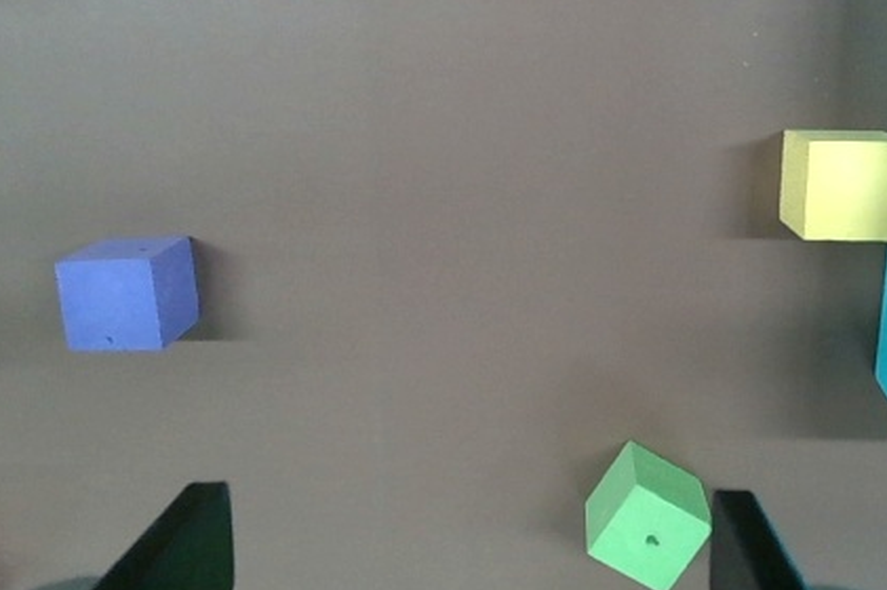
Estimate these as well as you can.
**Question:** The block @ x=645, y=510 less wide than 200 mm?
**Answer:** Yes.

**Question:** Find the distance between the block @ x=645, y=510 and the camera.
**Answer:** The depth is 52.3 cm.

